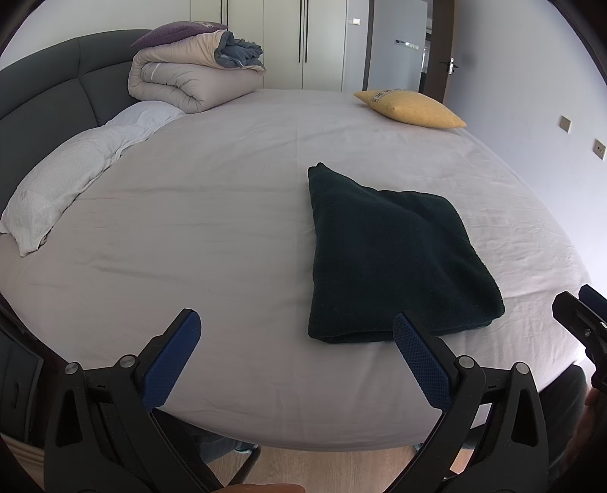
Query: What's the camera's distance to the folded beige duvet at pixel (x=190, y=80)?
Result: Around 80.2 centimetres.
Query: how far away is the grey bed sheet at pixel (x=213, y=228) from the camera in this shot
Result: Around 34.0 centimetres.
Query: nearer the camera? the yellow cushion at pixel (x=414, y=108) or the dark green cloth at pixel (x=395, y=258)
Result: The dark green cloth.
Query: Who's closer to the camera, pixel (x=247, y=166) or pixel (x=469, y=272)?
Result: Pixel (x=469, y=272).
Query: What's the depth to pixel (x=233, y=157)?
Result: Around 51.4 centimetres.
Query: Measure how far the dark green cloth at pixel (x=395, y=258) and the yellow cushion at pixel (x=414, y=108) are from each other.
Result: Around 79.0 centimetres.
